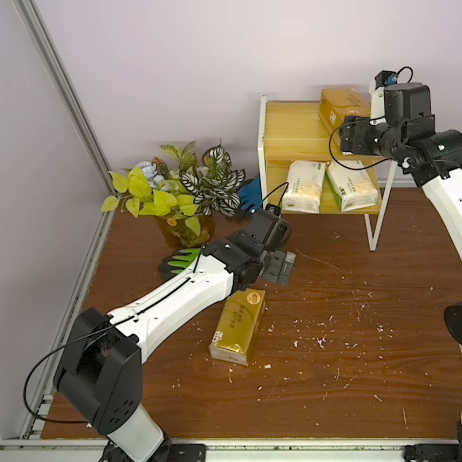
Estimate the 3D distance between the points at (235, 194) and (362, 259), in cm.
40.3
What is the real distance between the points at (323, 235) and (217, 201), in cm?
35.1
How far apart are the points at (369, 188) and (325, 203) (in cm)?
11.3
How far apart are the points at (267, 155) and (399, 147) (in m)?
0.306
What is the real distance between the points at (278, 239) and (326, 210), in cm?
29.9
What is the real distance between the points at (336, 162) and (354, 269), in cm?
44.0
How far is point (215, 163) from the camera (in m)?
0.949
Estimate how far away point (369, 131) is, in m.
0.703
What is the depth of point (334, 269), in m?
1.041
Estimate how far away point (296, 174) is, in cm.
95.9
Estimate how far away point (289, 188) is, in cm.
92.5
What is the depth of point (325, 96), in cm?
84.4
